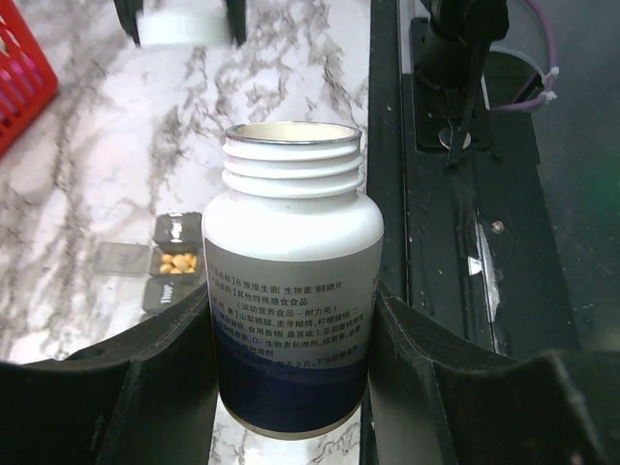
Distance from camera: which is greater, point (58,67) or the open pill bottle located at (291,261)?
Point (58,67).
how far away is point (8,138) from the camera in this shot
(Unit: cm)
37.9 cm.
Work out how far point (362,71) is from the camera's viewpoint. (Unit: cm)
42.2 cm.
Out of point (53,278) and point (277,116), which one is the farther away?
Point (277,116).
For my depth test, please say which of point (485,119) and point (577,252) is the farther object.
Point (485,119).
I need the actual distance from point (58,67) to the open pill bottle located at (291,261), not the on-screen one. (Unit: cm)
51.8 cm.
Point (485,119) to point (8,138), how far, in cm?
48.1 cm.
